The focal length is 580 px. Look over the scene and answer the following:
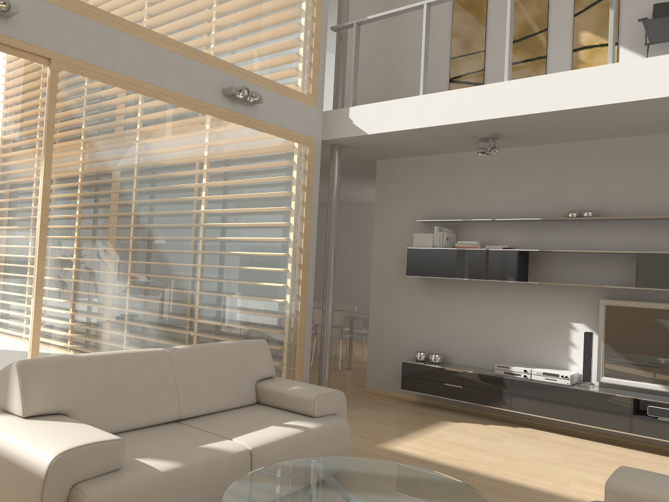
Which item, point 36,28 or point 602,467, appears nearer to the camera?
point 36,28

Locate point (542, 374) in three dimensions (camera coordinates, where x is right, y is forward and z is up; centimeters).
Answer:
(189, 527, -113)

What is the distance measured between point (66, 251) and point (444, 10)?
187 inches

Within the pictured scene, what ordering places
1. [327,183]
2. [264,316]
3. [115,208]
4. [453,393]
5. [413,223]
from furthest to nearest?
[327,183]
[413,223]
[453,393]
[264,316]
[115,208]

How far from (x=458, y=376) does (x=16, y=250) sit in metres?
4.04

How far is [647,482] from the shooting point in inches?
93.0

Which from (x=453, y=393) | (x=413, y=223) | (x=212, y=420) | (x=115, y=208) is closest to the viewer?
(x=212, y=420)

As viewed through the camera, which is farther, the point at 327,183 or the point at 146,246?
the point at 327,183

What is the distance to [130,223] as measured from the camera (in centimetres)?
423

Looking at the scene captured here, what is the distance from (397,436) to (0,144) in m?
3.65

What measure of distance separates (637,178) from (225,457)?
4.25m

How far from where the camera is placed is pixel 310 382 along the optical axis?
7.04 meters

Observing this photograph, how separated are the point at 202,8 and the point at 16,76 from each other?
1.68 metres

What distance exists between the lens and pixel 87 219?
397 cm

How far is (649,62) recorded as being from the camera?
13.5 feet

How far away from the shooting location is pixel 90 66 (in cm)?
396

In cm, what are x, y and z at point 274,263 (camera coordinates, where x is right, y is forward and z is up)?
(-57, 543, -11)

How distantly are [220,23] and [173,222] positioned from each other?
1748 mm

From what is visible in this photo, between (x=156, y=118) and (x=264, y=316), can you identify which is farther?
(x=264, y=316)

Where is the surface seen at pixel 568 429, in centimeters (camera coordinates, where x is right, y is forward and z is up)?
(216, 534, -165)

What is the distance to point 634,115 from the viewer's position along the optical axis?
14.8 feet

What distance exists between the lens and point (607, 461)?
4.50 meters

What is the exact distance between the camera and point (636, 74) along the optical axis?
4168 millimetres
